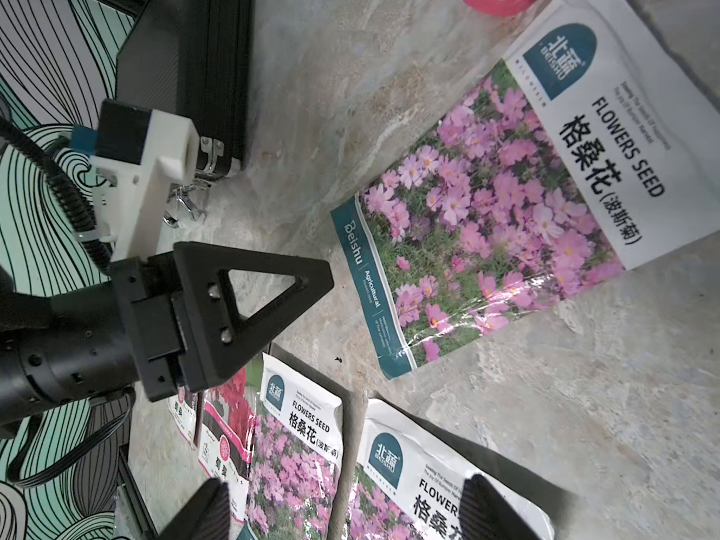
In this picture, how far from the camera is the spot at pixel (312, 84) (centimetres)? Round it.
About 30cm from the camera.
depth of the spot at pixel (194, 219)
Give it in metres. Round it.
0.42m.
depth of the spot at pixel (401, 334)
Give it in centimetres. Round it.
That's 22cm.
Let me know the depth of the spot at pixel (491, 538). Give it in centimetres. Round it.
Looks like 8cm.
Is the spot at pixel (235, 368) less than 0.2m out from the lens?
Yes.
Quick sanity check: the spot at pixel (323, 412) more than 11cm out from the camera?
Yes.
